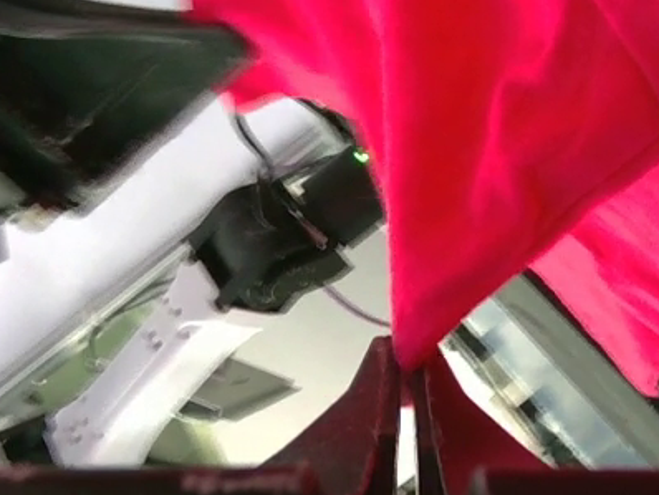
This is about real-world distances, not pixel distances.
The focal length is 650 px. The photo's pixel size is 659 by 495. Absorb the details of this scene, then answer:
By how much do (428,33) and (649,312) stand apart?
0.118 meters

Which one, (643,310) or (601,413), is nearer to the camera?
(643,310)

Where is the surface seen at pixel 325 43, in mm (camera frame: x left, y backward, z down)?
(1, -209, -65)

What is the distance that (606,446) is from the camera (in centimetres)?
53.0

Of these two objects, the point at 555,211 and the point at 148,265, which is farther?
the point at 148,265

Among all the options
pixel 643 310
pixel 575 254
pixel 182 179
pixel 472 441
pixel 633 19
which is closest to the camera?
pixel 472 441

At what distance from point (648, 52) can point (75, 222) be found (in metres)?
0.740

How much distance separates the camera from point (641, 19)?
4.28 inches

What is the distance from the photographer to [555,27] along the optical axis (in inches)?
4.85

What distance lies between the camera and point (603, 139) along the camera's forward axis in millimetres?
126

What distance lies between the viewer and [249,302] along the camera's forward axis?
466 millimetres

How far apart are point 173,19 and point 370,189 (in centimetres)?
24.3

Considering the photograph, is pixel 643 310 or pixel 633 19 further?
pixel 643 310

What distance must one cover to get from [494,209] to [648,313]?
101 mm

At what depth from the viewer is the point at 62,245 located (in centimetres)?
77.9

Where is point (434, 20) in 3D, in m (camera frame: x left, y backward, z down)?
(-0.023, -0.138, -0.049)

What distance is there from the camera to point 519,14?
5.07 inches

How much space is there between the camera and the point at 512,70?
0.130 m

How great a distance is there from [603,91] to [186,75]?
6.29 inches

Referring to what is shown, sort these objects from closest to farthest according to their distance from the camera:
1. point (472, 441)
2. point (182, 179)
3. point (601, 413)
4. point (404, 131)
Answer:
point (472, 441), point (404, 131), point (601, 413), point (182, 179)

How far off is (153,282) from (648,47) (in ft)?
2.578

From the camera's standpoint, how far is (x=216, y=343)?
488 mm

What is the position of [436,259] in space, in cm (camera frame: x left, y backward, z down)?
(-2.1, -12.6, 0.2)
